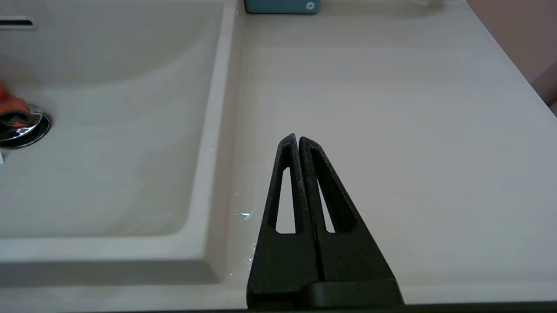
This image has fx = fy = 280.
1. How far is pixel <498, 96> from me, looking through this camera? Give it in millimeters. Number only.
350
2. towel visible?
No
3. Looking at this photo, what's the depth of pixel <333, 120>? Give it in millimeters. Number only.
326
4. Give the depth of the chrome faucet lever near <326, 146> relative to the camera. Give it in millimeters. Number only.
Not in view
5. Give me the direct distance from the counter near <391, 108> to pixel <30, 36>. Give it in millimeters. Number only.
490
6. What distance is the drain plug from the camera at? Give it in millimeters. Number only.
366
